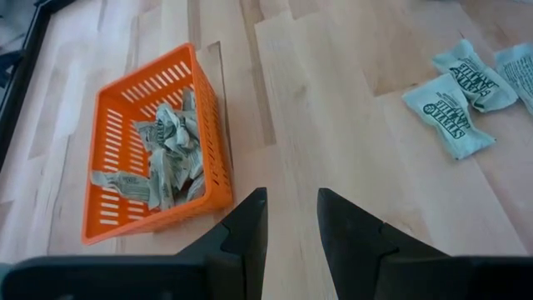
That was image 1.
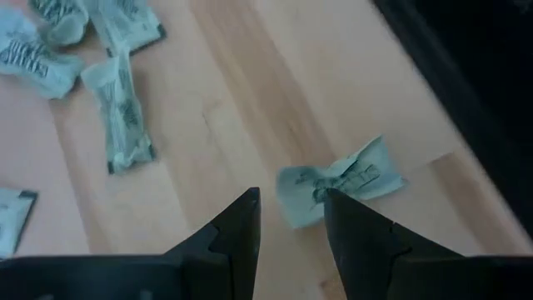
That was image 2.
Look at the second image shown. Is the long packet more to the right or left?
Left.
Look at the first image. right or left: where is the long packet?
Right.
